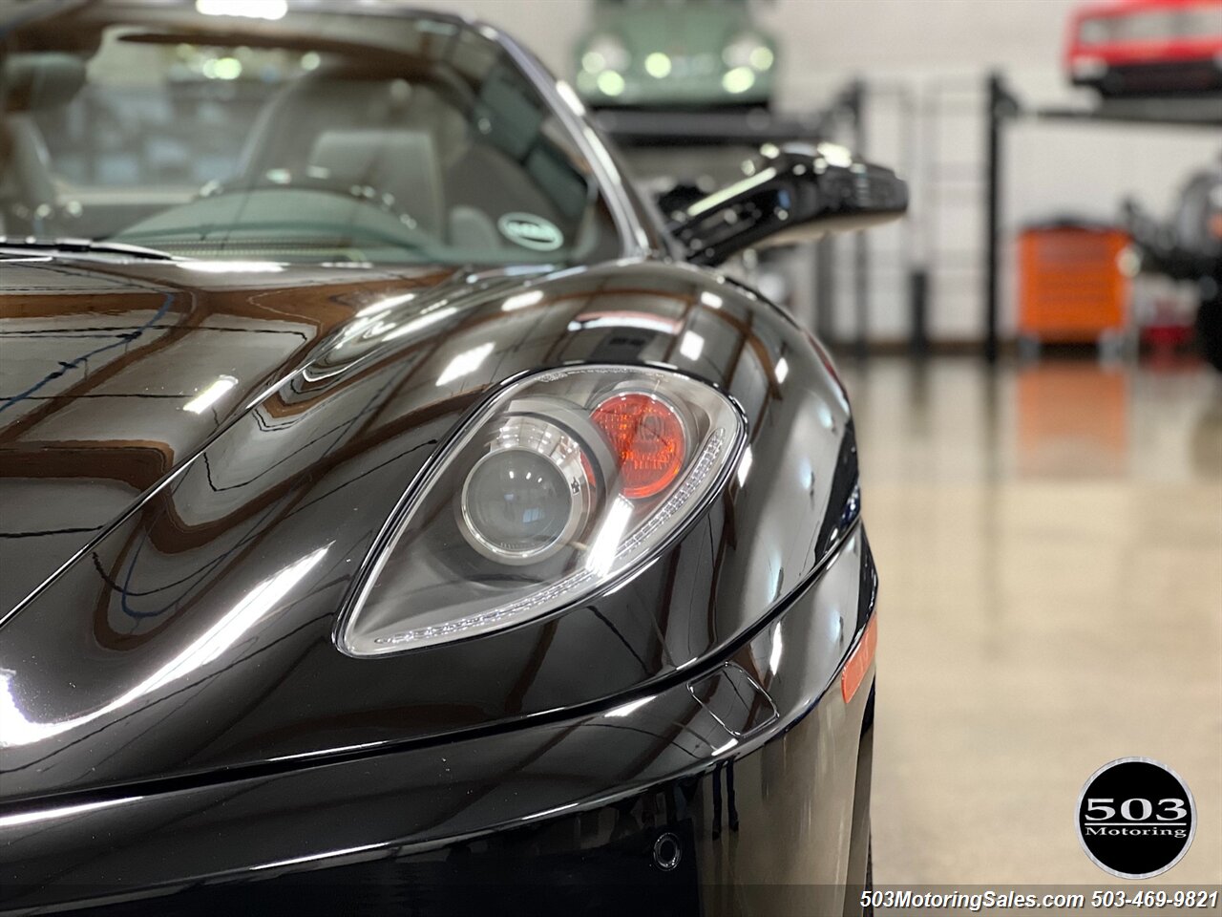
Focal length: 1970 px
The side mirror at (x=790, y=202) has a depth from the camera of 305 centimetres.
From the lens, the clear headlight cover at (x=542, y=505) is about 205 centimetres away.
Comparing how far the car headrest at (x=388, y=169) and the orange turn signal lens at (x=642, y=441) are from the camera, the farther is the car headrest.
